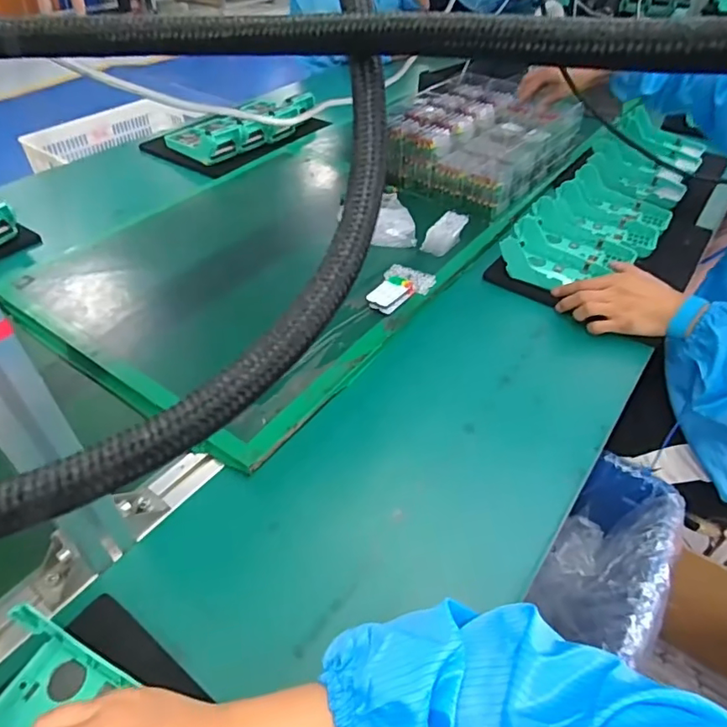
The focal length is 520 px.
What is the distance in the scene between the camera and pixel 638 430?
2.645ft

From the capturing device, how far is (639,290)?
658 mm

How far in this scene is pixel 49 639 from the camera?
0.396 m

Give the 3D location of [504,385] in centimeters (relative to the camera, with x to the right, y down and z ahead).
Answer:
(16.8, 2.7, 62.4)

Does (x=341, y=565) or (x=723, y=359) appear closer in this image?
(x=341, y=565)

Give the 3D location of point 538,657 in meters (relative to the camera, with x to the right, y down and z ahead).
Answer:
(0.113, 0.190, 0.335)

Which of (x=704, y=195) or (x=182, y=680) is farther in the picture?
(x=704, y=195)

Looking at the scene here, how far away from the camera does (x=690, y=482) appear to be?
2.527 ft

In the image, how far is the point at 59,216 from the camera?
87.8 centimetres

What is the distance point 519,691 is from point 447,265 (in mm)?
570

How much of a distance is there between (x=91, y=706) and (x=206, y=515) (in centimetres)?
19.8

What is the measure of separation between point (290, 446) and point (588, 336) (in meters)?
0.413

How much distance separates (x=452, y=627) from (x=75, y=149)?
7.810ft

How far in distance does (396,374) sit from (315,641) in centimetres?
29.9

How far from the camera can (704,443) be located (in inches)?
29.10

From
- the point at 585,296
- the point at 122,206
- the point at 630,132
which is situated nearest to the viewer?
the point at 585,296

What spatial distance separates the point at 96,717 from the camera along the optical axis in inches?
11.51

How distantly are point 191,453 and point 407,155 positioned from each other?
617 mm

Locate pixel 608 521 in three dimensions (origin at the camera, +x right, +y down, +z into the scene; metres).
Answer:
(0.358, 0.232, 0.762)

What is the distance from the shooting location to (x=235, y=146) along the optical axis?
40.09 inches

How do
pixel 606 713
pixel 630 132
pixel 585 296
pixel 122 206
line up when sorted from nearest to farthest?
pixel 606 713 → pixel 585 296 → pixel 122 206 → pixel 630 132

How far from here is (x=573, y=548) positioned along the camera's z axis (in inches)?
28.22

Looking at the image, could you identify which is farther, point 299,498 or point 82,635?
point 299,498
